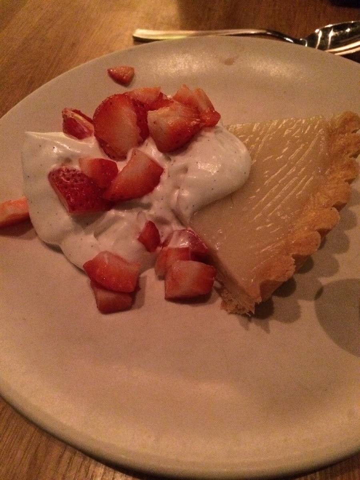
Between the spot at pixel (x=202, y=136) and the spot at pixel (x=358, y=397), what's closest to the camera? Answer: The spot at pixel (x=358, y=397)
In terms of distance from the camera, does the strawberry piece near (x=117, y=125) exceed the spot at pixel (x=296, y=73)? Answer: No
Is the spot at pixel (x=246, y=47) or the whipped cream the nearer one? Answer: The whipped cream
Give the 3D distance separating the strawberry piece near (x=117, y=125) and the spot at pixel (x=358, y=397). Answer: Roughly 15.4 cm
